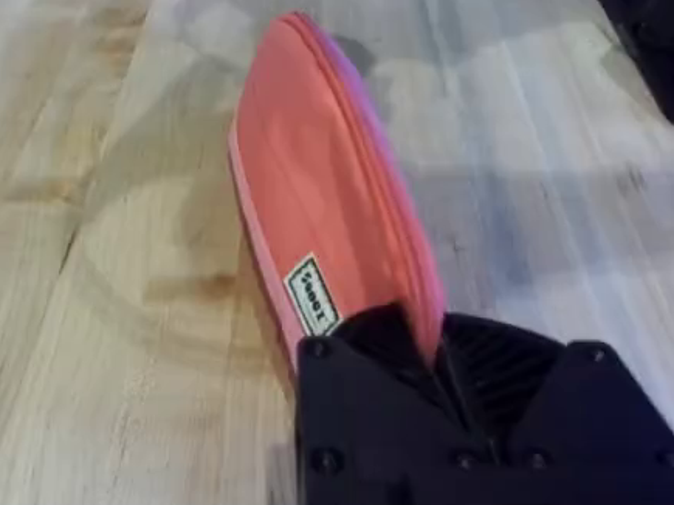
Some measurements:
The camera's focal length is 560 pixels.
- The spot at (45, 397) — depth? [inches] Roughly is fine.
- 10 inches
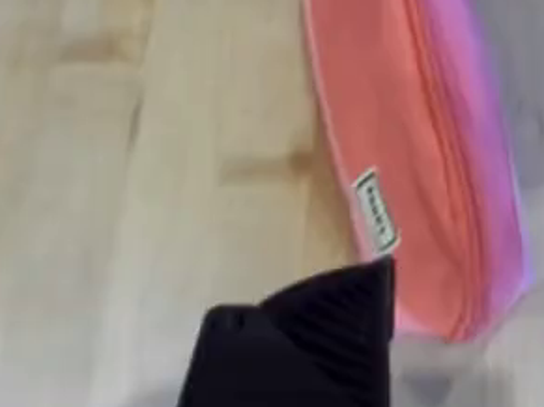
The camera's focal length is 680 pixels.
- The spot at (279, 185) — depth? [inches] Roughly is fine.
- 14 inches
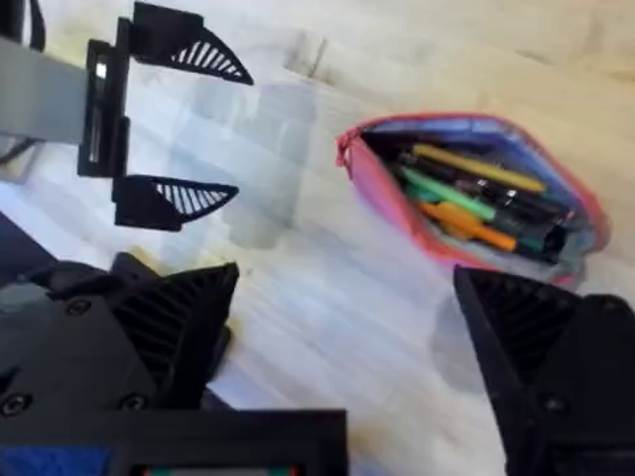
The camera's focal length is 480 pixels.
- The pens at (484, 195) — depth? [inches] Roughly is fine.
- 15 inches
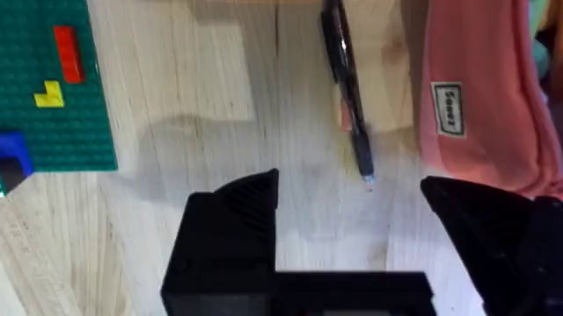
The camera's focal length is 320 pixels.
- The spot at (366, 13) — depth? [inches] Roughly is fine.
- 8 inches
